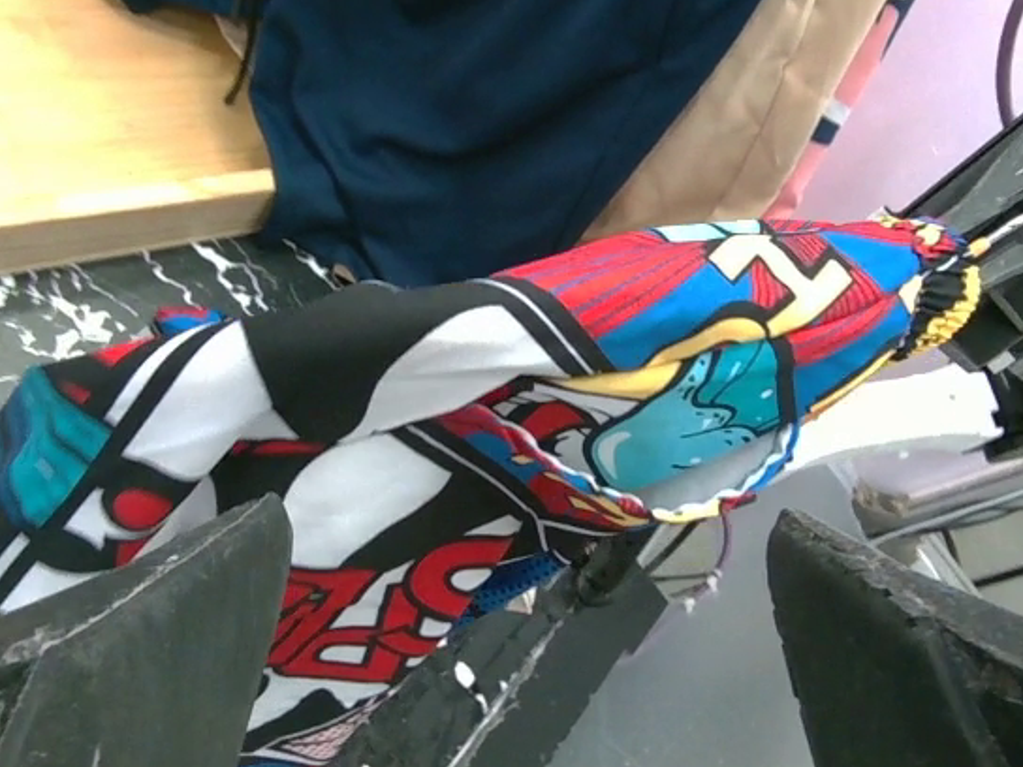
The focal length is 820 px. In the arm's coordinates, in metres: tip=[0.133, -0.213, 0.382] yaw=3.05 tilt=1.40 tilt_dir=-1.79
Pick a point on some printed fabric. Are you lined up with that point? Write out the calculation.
Printed fabric: at (535, 408)
Where the gripper would land if lowered straight down: (336, 604)
Gap right in the image ≈ 0.008 m
Gap up in the image ≈ 0.026 m
Image right, in the arm's axes = (cos(yaw), sin(yaw)) = (cos(3.05), sin(3.05)) = (-0.996, 0.091)
Image up, in the arm's axes = (-sin(yaw), cos(yaw)) = (-0.091, -0.996)
Move = gap right × image right + gap up × image up = 0.008 × (-0.996, 0.091) + 0.026 × (-0.091, -0.996) = (-0.010, -0.025) m
Target = tip + move = (0.133, -0.213) + (-0.010, -0.025) = (0.123, -0.238) m
Distance to move = √((-0.010)² + (-0.025)²) = 0.027 m
Lined up (within 0.02 m)? 0.027 ≥ 0.02, so no
